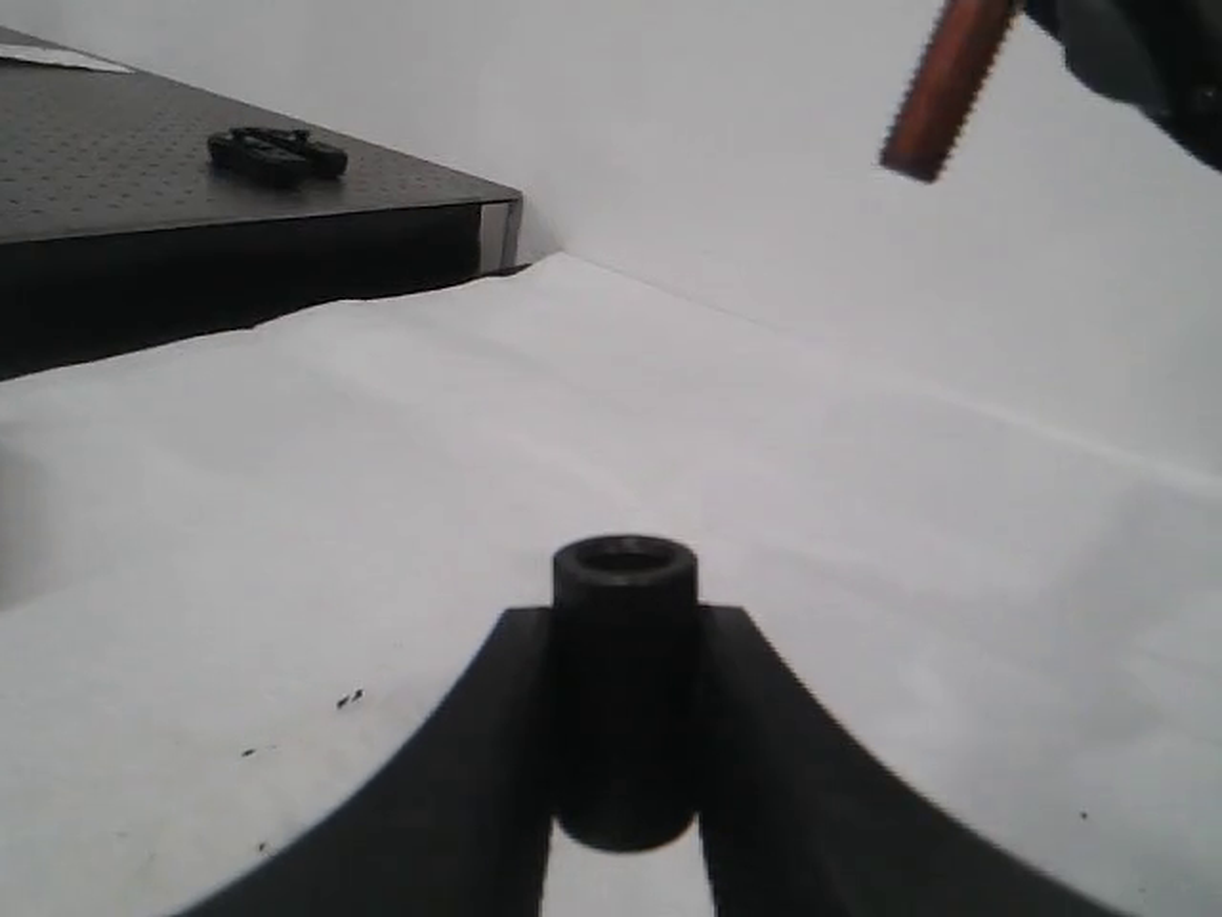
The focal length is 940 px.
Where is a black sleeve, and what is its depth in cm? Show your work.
Location: (625, 705)
Edge pixels: (623, 535), (623, 853)
Apparent span = 853 − 535 = 318 px
Actual span ≈ 3.6 cm
Depth = focal length × actual span ÷ apparent span = 940 × 3.6 ÷ 318 = 10.6 cm
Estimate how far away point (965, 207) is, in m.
0.719
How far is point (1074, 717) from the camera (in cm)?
39.5
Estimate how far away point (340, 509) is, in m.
0.436
